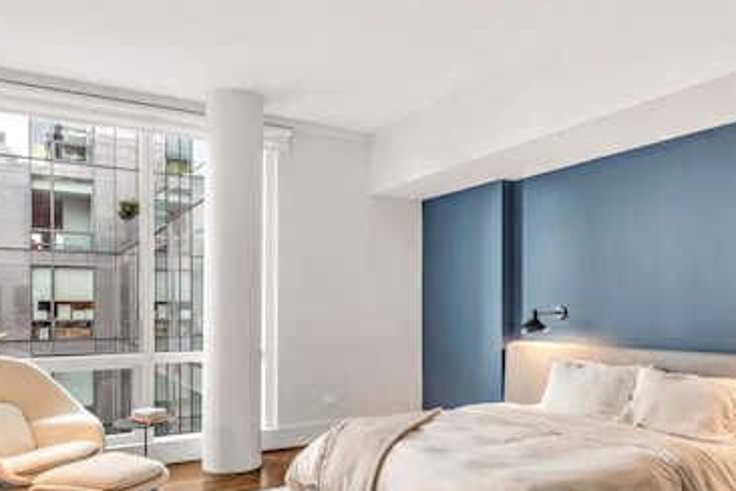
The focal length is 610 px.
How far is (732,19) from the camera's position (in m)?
2.97

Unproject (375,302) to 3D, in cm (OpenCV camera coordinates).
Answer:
(7, 56, 580)

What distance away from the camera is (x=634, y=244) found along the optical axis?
4265 millimetres

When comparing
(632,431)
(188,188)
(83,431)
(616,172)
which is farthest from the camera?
(188,188)

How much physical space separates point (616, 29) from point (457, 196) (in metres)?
2.36

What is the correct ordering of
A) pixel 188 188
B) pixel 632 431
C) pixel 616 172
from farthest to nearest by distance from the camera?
1. pixel 188 188
2. pixel 616 172
3. pixel 632 431

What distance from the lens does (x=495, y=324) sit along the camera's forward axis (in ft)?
16.8

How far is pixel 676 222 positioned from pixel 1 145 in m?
4.83

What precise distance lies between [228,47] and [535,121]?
203cm

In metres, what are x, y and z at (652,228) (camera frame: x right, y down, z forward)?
(1.93, -0.10, 4.16)

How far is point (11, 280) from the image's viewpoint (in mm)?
4649

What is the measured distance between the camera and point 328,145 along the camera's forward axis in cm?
574

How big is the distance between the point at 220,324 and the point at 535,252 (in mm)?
2603

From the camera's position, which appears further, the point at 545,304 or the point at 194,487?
the point at 545,304

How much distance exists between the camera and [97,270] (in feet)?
16.2

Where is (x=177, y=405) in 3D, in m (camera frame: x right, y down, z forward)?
(-1.62, 1.38, 5.11)

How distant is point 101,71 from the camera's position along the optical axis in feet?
14.8

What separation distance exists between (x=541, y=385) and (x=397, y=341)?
1.70 metres

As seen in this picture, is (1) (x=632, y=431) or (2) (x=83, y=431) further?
(2) (x=83, y=431)

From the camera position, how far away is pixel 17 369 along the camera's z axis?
3.93 m

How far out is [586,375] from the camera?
3862mm

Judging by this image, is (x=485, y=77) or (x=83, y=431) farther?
(x=485, y=77)

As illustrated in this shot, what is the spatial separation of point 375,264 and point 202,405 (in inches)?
80.2
